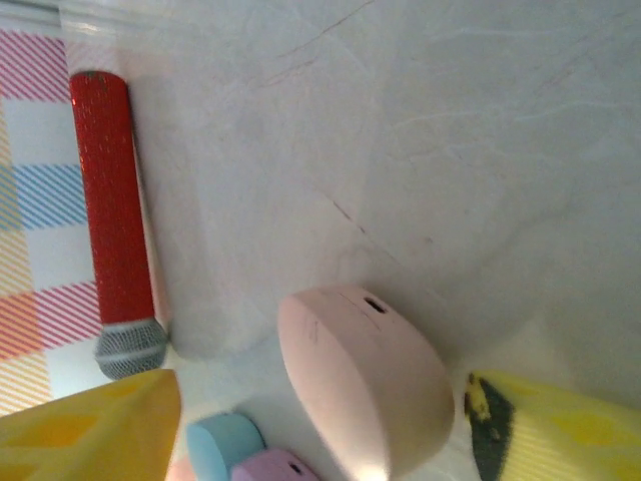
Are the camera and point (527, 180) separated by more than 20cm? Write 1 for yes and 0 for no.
0
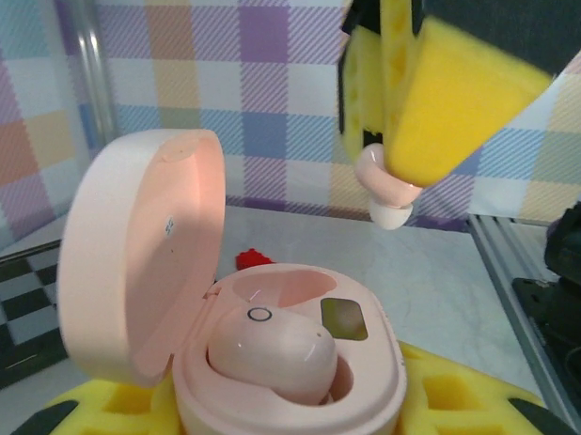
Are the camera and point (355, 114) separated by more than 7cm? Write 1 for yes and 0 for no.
1
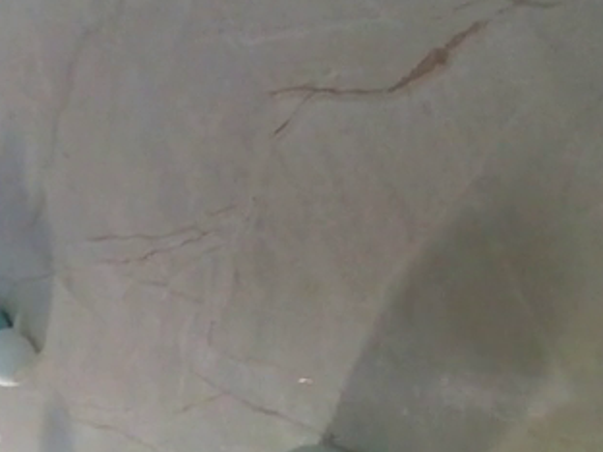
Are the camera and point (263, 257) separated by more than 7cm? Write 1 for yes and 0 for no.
1
